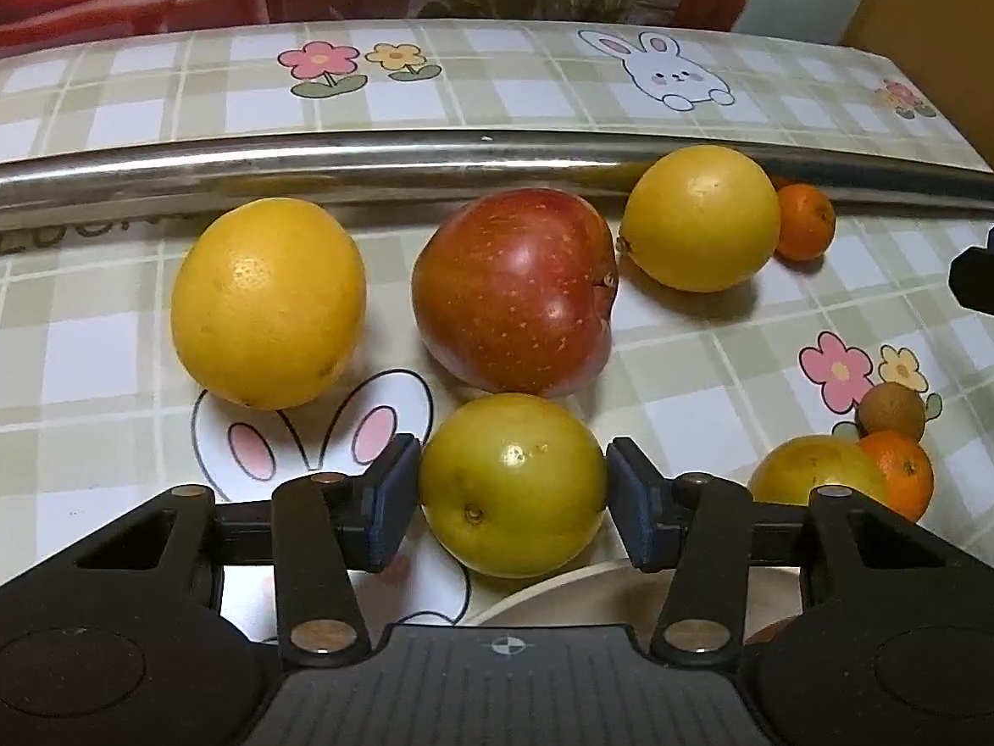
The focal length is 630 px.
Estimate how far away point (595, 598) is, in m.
0.131
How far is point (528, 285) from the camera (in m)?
0.157
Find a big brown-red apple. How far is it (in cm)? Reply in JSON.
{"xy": [513, 283], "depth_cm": 15.7}
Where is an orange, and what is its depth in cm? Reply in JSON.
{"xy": [909, 475], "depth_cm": 16.6}
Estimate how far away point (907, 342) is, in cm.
24.4
